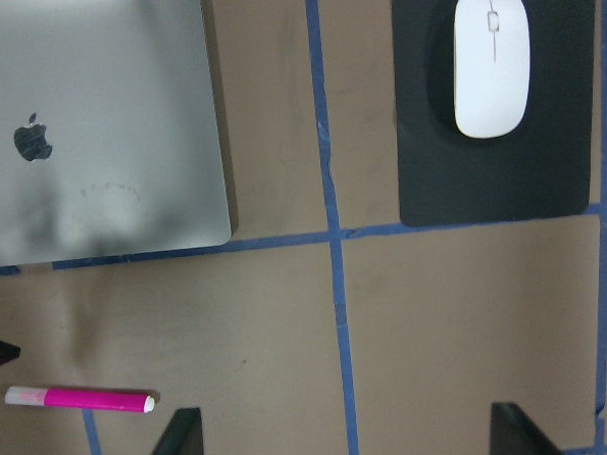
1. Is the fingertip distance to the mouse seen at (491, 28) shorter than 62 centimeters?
Yes
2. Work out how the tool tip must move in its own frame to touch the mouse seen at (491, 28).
12.8 centimeters to the right, 20.0 centimeters up, 22.6 centimeters forward
